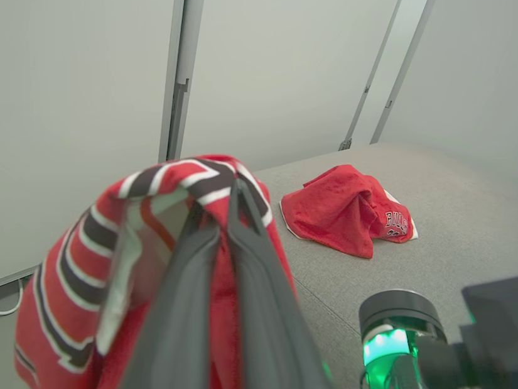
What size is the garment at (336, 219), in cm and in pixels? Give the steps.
True size ≈ 17.1 cm
Edge pixels: (298, 237), (390, 195)
Apparent size = √((390 - 298)² + (237 - 195)²) = 101 px
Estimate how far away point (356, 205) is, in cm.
44.8
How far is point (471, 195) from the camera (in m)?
0.749
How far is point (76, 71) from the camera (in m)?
0.565
